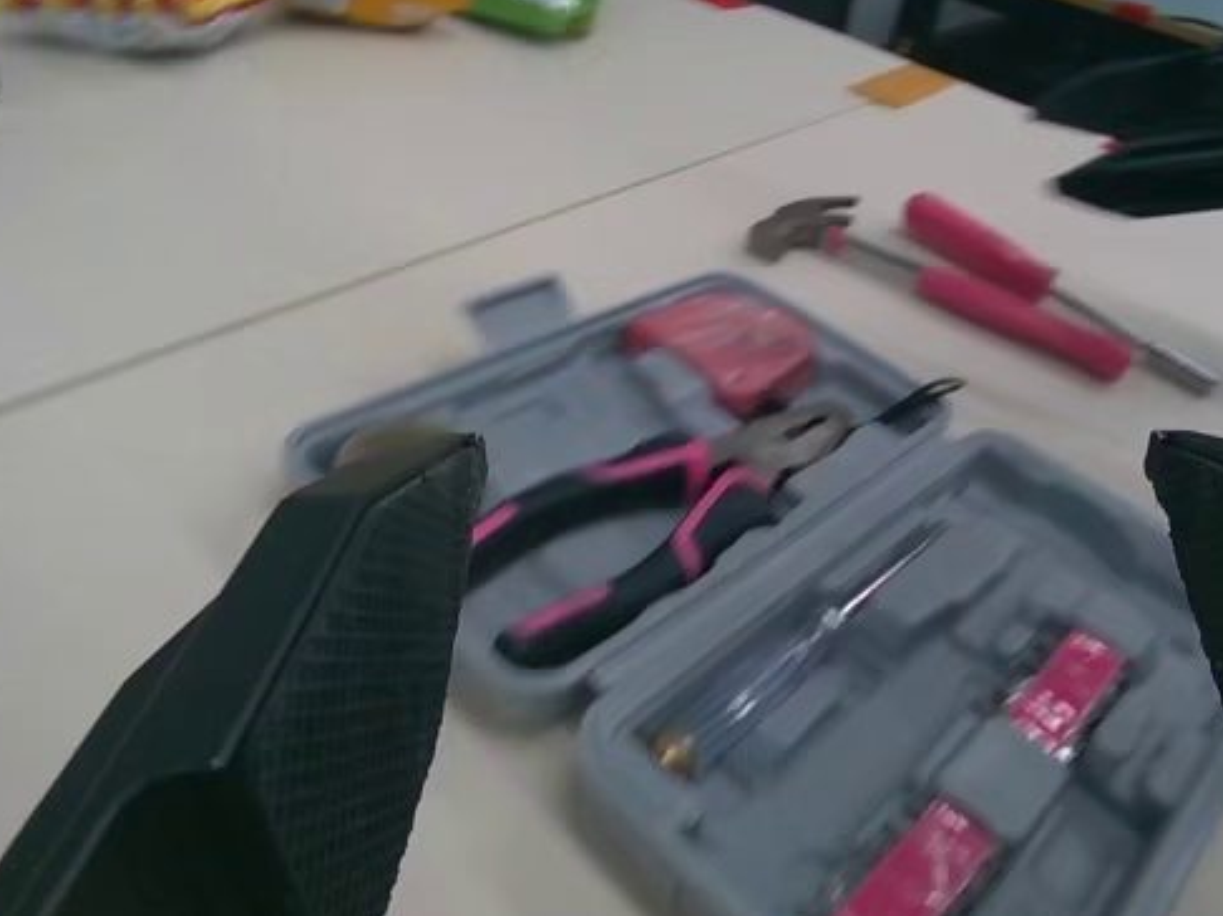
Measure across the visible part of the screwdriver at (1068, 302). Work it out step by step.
Actual size ≈ 16.9 cm
Edges: (906, 205), (1211, 388)
Apparent size = √((1211 − 906)² + (388 − 205)²) = 356 px
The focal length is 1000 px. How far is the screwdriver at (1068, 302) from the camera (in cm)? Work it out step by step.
Distance = focal length × actual size ÷ apparent size = 1000 × 16.9 ÷ 356 = 47.5 cm
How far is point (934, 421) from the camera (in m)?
0.34
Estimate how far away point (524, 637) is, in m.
0.23
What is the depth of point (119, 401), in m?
0.30
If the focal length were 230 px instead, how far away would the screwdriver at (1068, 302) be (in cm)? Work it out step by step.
Distance = focal length × actual size ÷ apparent size = 230 × 16.9 ÷ 356 = 10.9 cm
